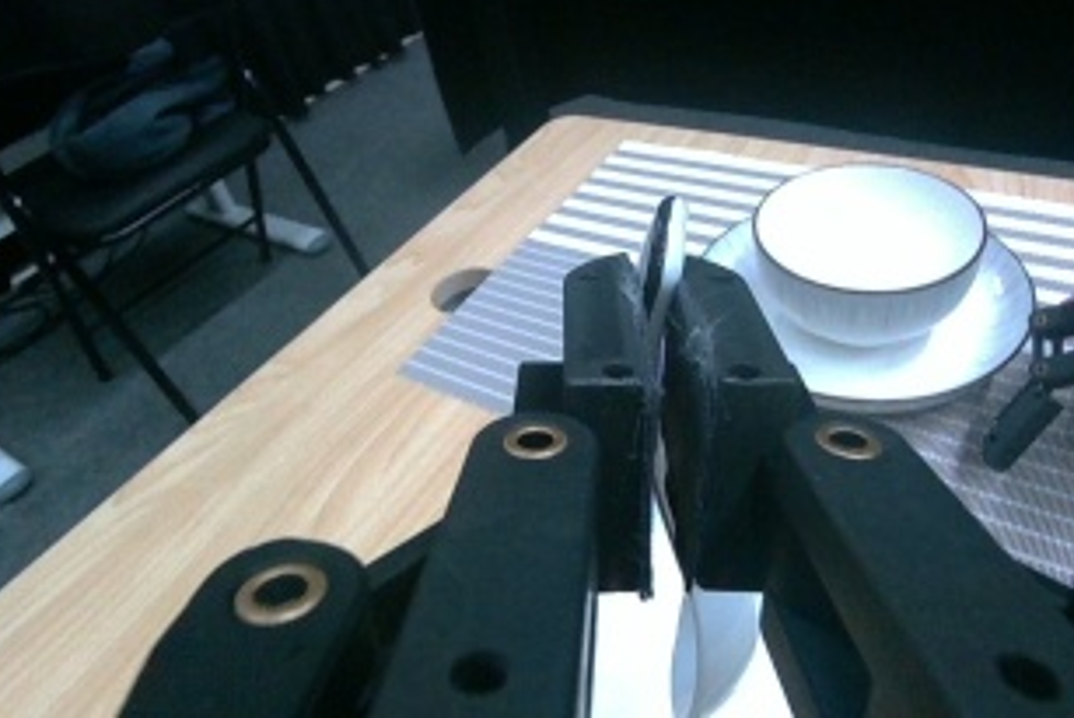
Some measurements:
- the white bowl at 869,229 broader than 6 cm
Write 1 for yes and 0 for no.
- 1
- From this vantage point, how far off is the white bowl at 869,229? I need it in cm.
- The depth is 43.3 cm.
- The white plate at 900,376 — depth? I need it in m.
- Its depth is about 0.395 m.
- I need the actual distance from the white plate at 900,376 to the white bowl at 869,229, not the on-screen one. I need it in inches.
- The distance is about 3.5 in.
